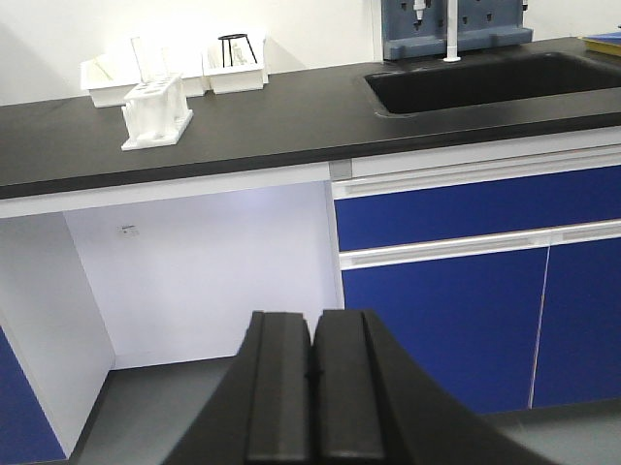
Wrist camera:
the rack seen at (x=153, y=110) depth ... 0.90 metres
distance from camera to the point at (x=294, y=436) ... 0.08 metres
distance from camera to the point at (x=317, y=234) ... 1.29 metres
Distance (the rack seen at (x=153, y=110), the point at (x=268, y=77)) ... 0.58 metres
